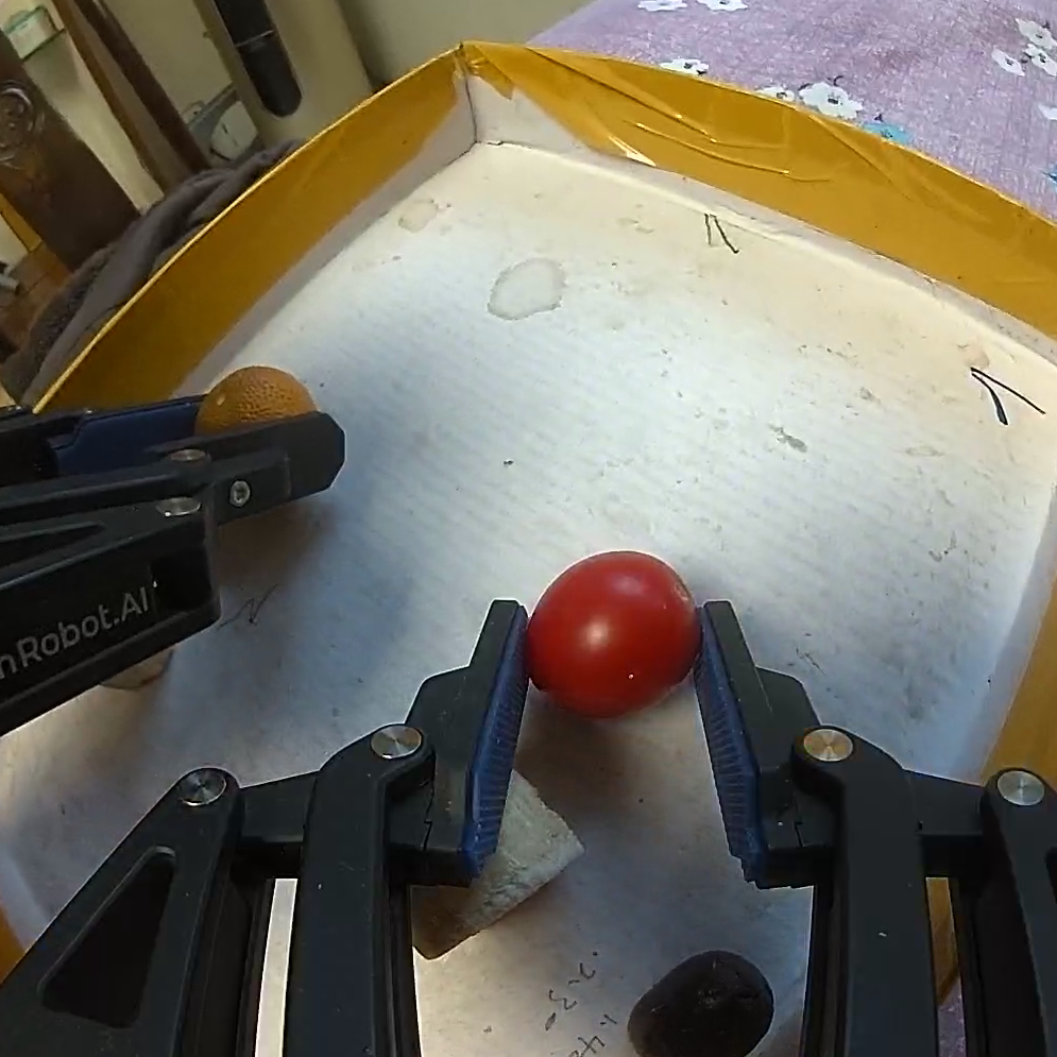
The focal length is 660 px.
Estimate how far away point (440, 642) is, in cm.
13.3
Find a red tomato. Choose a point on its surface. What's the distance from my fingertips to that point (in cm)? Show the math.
Where the fingertips would meet: pixel (609, 631), depth ≈ 12.9 cm
Red tomato: pixel (613, 632), depth ≈ 10.2 cm
Ahead = object depth - fingertip depth = 10.2 - 12.9 = -2.7 cm
Right of the fingertips ≈ 0.0 cm
Down from the fingertips ≈ -0.8 cm
Distance = √(ahead² + right² + down²) = √((-2.7)² + 0.0² + (-0.8)²) = 2.8 cm
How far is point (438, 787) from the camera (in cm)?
7.2
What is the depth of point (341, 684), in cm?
12.9
